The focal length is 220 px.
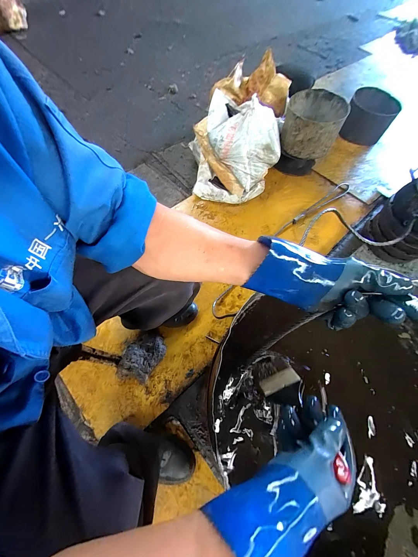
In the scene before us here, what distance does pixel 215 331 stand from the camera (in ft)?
2.77

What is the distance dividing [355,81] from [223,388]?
224.5 cm

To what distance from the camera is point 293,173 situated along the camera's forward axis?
125.4 cm

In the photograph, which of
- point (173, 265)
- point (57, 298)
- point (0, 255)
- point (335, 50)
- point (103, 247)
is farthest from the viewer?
point (335, 50)

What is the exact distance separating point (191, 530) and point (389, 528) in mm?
382

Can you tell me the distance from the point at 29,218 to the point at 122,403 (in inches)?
27.99

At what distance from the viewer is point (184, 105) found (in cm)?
143.8

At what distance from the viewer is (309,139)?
103.8 centimetres

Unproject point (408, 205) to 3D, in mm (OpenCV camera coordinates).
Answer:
(725, -265, 797)

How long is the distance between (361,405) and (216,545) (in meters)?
0.39

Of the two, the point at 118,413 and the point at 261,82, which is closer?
the point at 118,413

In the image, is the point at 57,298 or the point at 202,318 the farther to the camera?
the point at 202,318

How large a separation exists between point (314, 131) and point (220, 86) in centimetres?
48.7

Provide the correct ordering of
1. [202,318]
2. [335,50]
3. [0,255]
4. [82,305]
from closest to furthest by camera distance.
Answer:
1. [0,255]
2. [82,305]
3. [202,318]
4. [335,50]

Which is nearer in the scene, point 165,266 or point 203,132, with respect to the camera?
point 165,266

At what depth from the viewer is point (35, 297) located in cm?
22.7

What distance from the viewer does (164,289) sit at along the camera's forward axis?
36.7cm

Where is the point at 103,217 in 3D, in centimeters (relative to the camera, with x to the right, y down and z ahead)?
(-12.5, -7.3, 26.1)

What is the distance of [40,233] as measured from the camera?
0.22 m

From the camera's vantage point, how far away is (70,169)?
208 millimetres

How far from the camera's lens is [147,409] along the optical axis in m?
0.72

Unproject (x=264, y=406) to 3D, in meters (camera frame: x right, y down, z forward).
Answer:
(0.109, 0.250, 0.429)

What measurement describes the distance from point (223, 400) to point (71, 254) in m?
0.37
